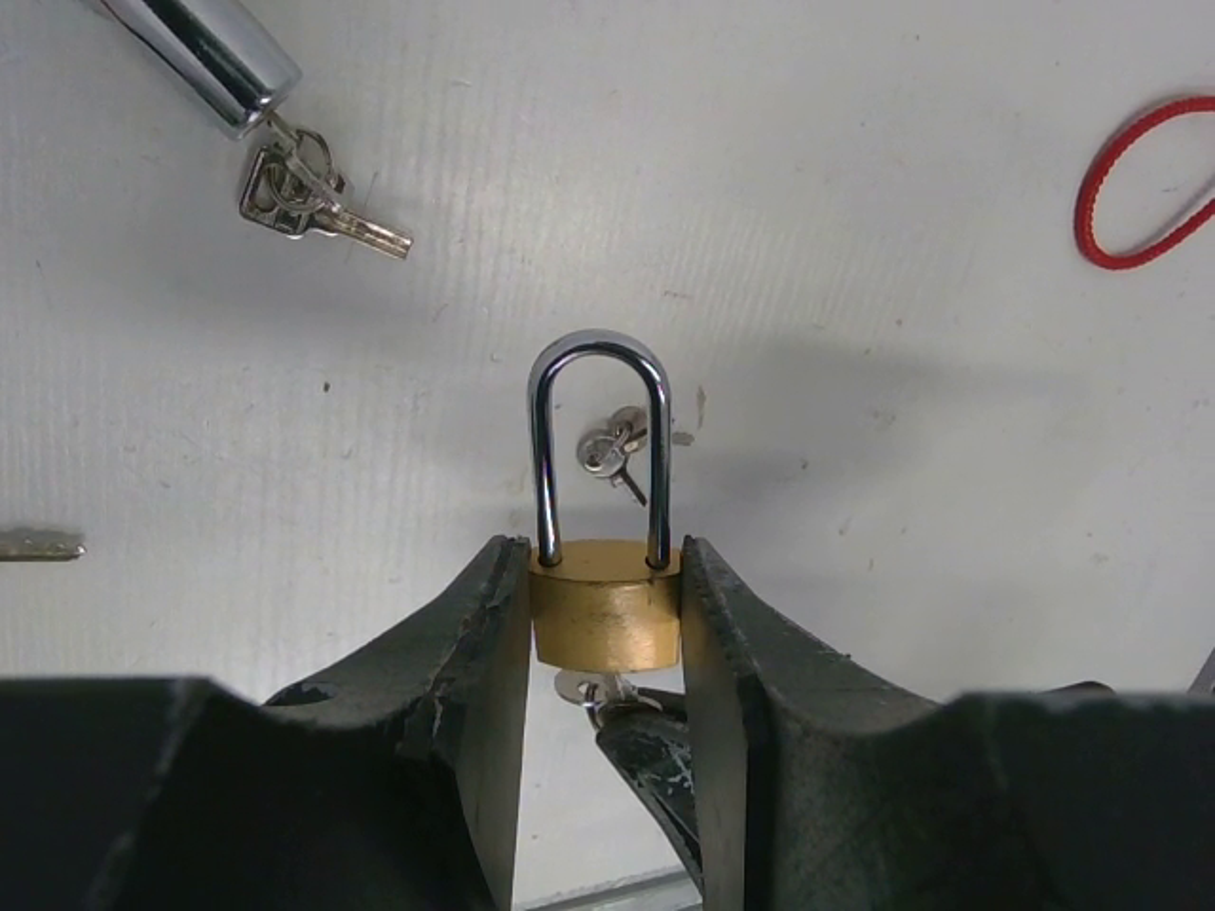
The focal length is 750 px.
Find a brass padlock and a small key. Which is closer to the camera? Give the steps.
Brass padlock: pixel (604, 596), depth ≈ 14.5 cm
Small key: pixel (276, 200), depth ≈ 17.3 cm
Comparison: 14.5 < 17.3
Closer: brass padlock
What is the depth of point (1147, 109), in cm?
28.2
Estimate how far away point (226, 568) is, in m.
0.208
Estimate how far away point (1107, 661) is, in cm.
46.0
